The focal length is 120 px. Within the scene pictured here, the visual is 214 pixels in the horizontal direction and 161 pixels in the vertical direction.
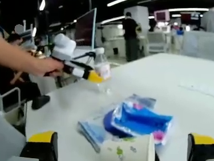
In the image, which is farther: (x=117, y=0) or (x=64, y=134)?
(x=117, y=0)

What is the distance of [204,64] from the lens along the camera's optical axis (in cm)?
63.6

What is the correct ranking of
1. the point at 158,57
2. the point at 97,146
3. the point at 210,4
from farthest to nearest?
1. the point at 210,4
2. the point at 158,57
3. the point at 97,146

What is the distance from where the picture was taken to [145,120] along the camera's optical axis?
0.829 ft

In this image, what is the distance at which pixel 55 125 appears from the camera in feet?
1.104

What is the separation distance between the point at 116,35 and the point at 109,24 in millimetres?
630

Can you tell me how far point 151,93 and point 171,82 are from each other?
139 millimetres

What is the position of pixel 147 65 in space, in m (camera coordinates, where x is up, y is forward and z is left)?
(0.103, 0.767, -0.271)

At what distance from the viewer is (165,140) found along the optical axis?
20.0cm

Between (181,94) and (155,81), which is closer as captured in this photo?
(181,94)

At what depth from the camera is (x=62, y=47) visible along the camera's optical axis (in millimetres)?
340

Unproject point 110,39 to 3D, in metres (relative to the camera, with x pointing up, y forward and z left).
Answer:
(1.685, 4.850, -0.119)

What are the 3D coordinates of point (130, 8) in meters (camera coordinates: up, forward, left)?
(3.230, 4.712, -0.971)

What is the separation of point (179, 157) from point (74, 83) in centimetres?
59.3

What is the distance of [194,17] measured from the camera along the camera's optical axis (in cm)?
226.9

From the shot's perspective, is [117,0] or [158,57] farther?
[117,0]

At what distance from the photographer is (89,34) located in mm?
669

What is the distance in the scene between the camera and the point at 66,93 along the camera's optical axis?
55.0 cm

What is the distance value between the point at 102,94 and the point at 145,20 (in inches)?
213.13

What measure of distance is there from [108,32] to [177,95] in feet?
16.552

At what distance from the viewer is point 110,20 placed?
16.805ft

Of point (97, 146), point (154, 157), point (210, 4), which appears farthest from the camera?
point (210, 4)

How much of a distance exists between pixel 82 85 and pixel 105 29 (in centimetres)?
490.2
